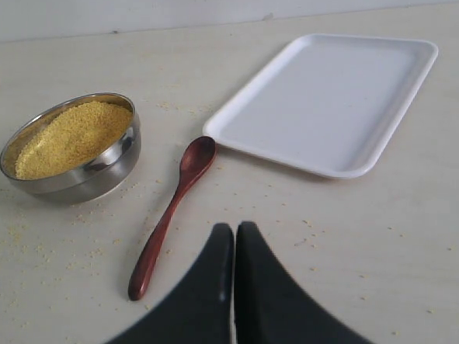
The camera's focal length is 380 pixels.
Which of the white tray at <321, 111> and the metal bowl at <95, 177> is closer to the fingertips?
the metal bowl

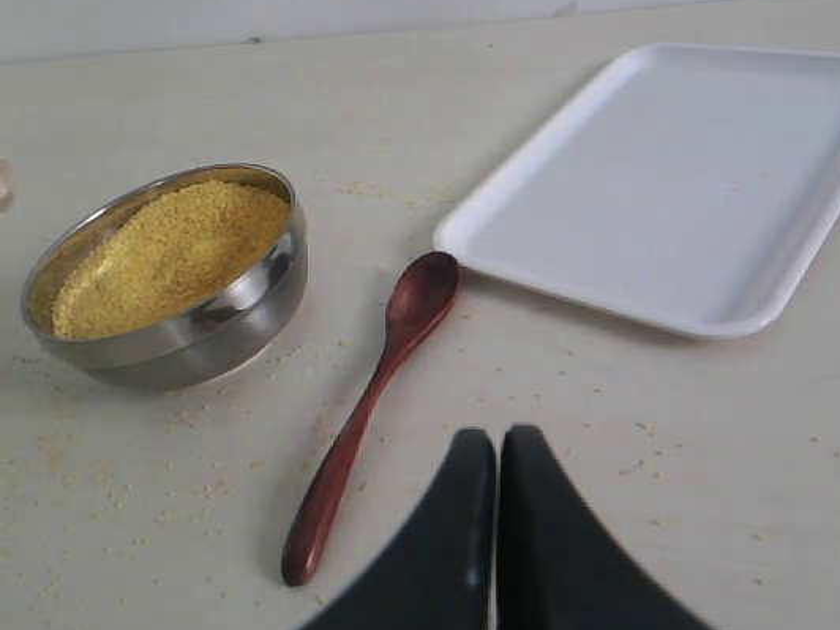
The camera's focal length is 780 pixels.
Which of the white tray at <675, 201> and the metal bowl at <218, 332> is closer to the fingertips?
the metal bowl

